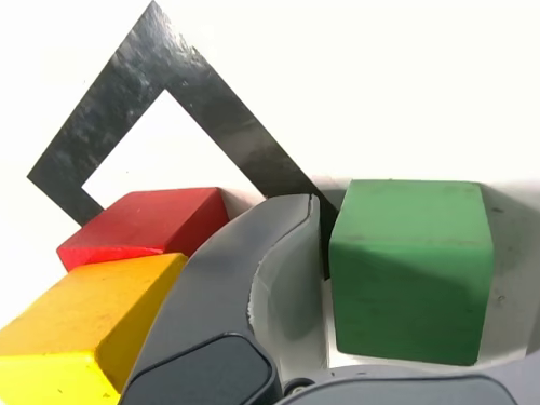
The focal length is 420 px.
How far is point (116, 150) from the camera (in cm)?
15.4
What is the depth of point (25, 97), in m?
0.151
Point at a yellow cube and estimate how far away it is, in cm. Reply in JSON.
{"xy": [70, 340], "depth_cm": 9.2}
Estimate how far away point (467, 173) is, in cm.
12.8
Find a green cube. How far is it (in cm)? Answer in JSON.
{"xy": [410, 270], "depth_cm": 10.6}
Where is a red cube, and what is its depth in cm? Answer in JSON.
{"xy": [145, 221], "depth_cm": 13.5}
